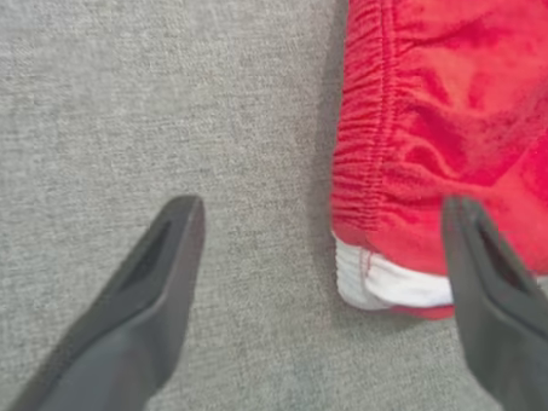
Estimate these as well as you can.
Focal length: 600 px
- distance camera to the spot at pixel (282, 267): 17.5 cm
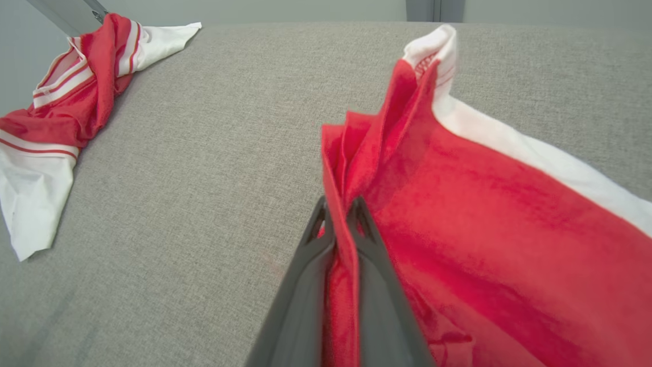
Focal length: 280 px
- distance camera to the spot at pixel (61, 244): 25.9 cm
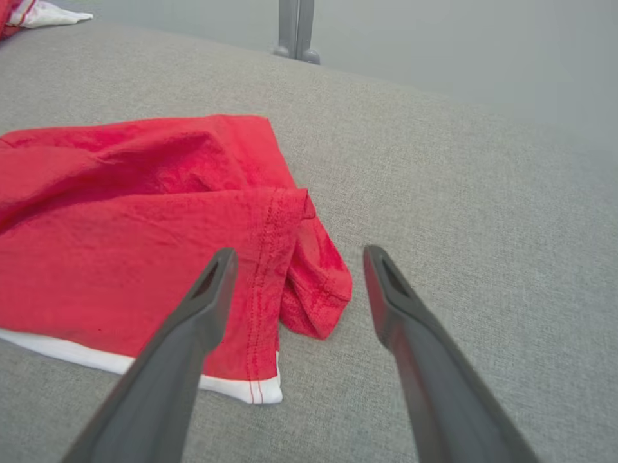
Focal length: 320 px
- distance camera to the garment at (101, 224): 18.5 cm
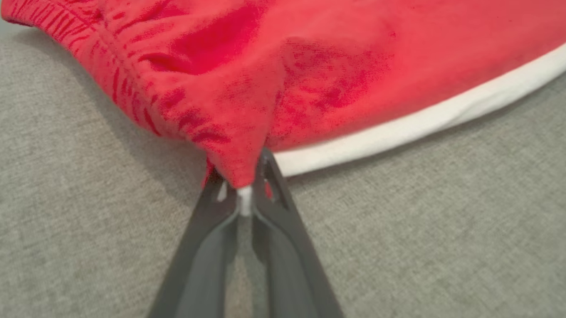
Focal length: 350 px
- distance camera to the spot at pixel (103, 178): 10.8 cm
